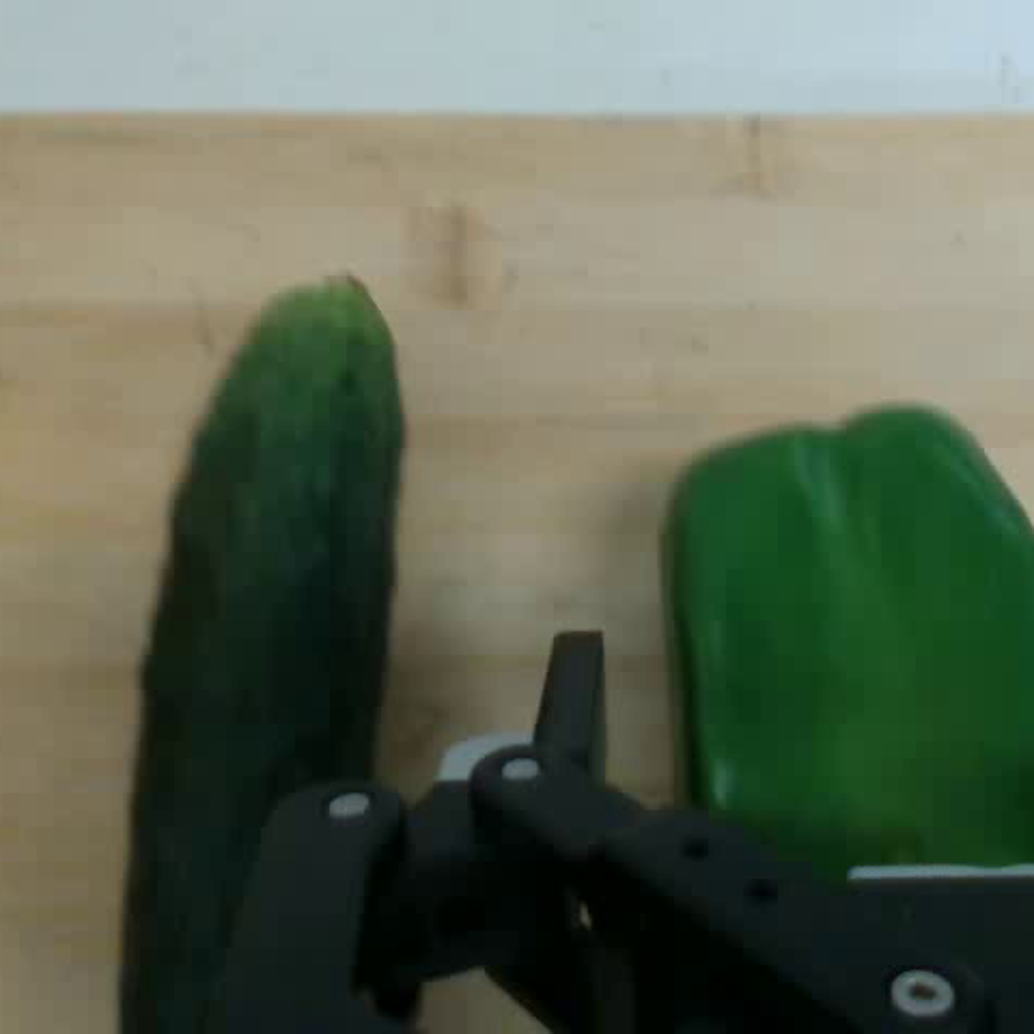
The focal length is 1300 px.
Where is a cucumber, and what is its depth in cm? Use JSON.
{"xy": [266, 662], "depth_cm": 20.0}
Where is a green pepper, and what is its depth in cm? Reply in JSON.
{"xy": [873, 651], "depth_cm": 19.1}
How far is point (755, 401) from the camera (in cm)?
25.8
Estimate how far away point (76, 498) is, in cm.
24.7
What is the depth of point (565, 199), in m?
0.27
